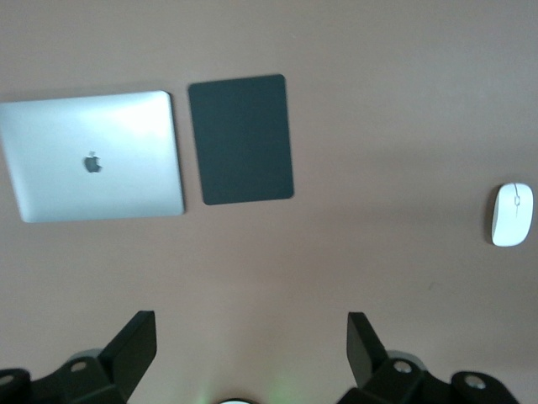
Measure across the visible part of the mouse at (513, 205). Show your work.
Actual span: about 11.3 cm
Endpoints: (508, 246), (517, 182)
Span in pixels = sqrt((517 - 508)^2 + (246 - 182)^2) = 65 px
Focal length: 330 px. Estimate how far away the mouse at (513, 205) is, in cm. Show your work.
Depth = focal length * actual span / span in pixels = 330 * 11.3 / 65 = 57.4 cm
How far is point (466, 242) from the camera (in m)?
0.588
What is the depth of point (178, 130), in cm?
55.4
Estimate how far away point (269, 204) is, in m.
0.580
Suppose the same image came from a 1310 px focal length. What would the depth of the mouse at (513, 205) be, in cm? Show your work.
Depth = focal length * actual span / span in pixels = 1310 * 11.3 / 65 = 227.7 cm
